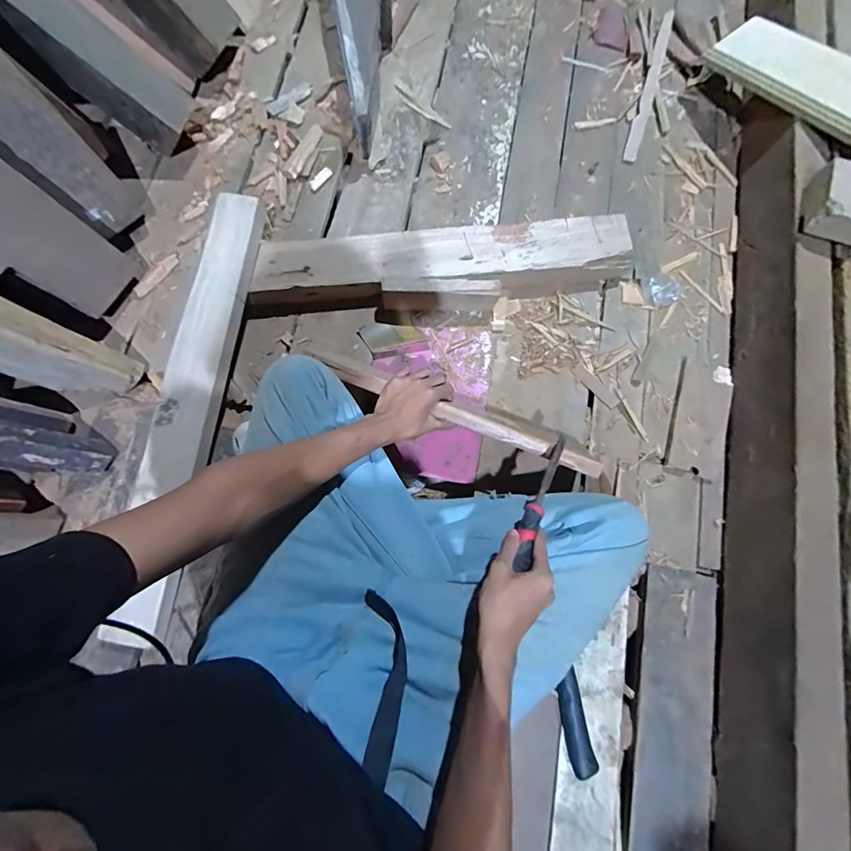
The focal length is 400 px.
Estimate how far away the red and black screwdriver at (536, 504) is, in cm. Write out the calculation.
Opposite edges: (560, 435), (523, 573)
True span parallel to the image plane: about 18.9 cm
Span in the image = sqrt((560 - 523)^2 + (573 - 435)^2) = 143 px
Depth = focal length * true span / span in the image = 400 * 18.9 / 143 = 52.9 cm
